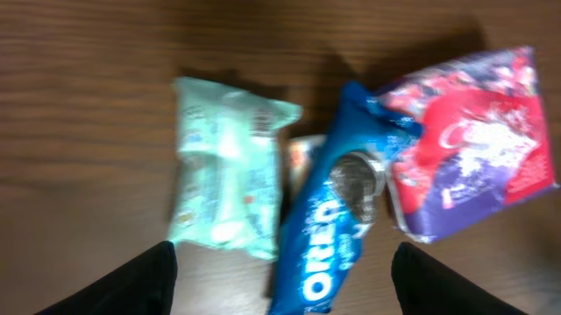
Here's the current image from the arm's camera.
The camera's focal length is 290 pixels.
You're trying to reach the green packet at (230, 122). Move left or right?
Left

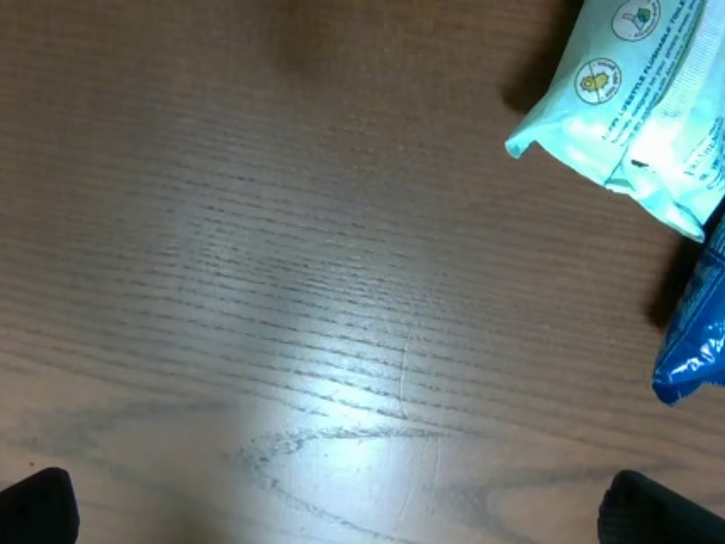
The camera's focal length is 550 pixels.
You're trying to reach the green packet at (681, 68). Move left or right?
Right

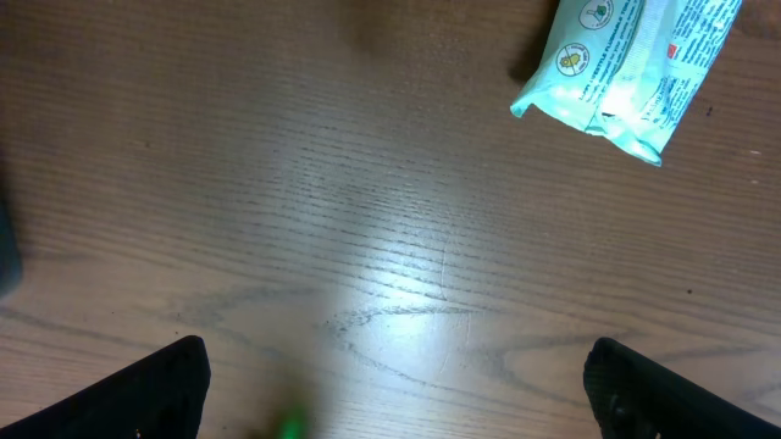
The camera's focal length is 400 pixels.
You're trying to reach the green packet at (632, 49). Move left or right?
Right

